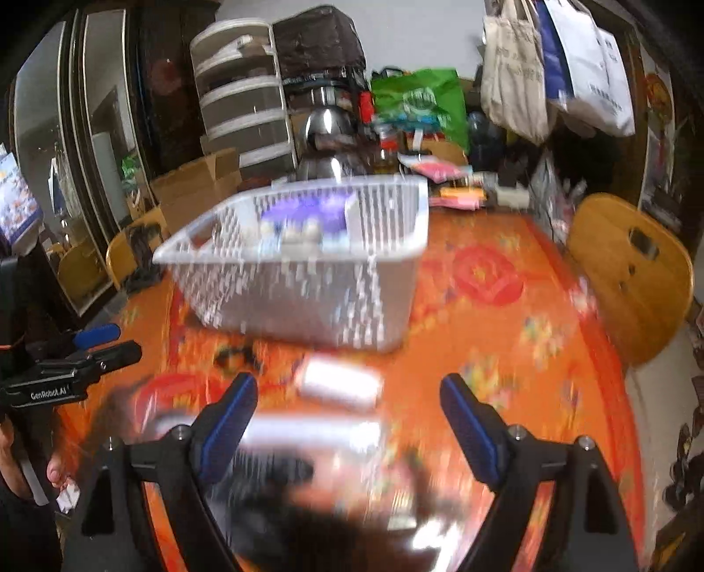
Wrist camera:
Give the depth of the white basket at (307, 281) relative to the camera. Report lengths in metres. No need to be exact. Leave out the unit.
0.22
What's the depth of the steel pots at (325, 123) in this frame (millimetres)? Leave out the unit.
418
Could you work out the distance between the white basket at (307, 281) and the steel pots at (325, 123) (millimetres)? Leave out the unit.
373
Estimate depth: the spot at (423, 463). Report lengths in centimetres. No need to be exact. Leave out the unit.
18
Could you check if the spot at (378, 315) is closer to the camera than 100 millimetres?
No.
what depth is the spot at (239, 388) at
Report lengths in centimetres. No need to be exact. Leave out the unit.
10
